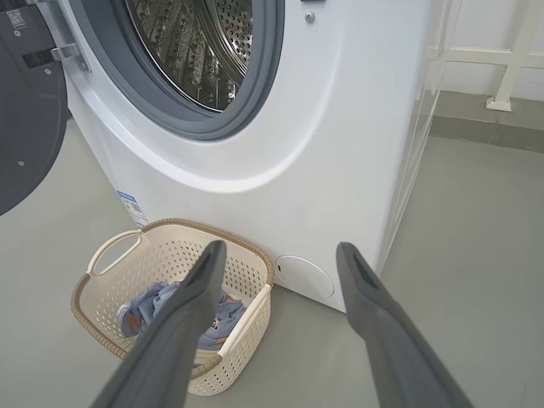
The spot at pixel column 30, row 123 is at a depth of 40.3 cm.
Comparing the spot at pixel column 528, row 159 with the spot at pixel column 150, row 72, the object at greater depth is the spot at pixel column 528, row 159.
The spot at pixel column 529, row 124 has a depth from the camera of 75.7 cm.
The camera's distance to the spot at pixel column 101, row 92 comes out to 44.8 cm.
The estimated depth of the spot at pixel column 279, row 301 from the camera is 50.4 cm.
The real-world distance between the spot at pixel column 101, row 92 and the spot at pixel column 279, row 301 is approximately 46.3 cm.
Along the camera's viewing axis, the spot at pixel column 69, row 364 is 44.9 cm out.
Between the spot at pixel column 529, row 124 and the spot at pixel column 30, row 123, the distance is 113.8 cm.
